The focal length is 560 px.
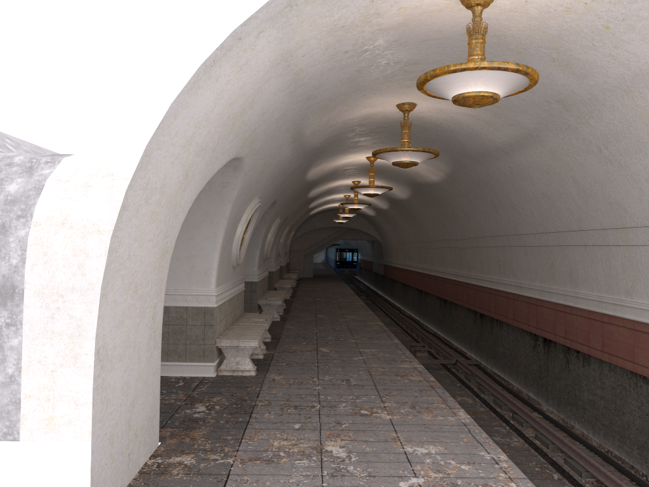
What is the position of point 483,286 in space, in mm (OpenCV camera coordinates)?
(3925, 1073, 13894)

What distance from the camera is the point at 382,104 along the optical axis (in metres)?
8.35

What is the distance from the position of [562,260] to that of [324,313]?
768cm

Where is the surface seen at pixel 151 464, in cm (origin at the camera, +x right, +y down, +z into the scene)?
(-144, 184, 467)

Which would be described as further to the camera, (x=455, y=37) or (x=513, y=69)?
(x=455, y=37)

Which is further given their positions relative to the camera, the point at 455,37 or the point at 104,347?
the point at 455,37

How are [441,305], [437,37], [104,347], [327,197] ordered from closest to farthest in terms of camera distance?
[104,347] → [437,37] → [441,305] → [327,197]

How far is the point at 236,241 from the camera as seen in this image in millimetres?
8969

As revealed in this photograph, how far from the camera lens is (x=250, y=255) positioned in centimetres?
1388

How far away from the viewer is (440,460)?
491 centimetres

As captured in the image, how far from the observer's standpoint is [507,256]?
12.0 m

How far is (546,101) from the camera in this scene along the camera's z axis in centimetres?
681

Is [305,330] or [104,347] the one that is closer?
[104,347]

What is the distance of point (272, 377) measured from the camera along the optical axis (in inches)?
310

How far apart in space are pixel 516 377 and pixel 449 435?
6908 millimetres

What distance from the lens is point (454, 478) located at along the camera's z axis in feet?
14.8

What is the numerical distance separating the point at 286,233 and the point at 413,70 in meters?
14.7

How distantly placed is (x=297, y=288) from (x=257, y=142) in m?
18.7

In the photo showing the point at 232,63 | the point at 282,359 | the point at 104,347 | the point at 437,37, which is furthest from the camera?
the point at 282,359

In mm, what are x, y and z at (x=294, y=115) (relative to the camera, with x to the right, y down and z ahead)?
(-367, -1558, 6859)

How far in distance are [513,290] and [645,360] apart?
4675mm

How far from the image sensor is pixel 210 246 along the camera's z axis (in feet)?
25.7

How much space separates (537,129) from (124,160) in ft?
17.6
